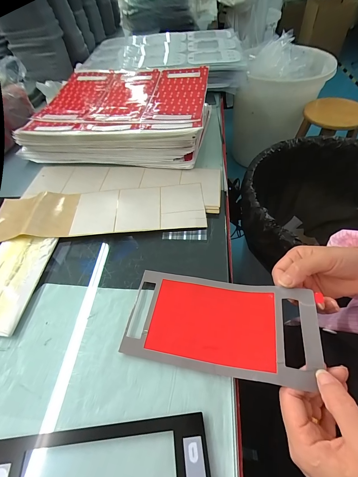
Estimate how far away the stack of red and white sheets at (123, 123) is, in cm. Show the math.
Endpoints: (13, 133), (204, 133)
Physical size ≈ 39.0 cm
Size in the image = 204 − 13 = 191 px
Focal length ≈ 240 px
Depth = focal length × physical size ÷ size in the image = 240 × 39.0 ÷ 191 = 49.0 cm
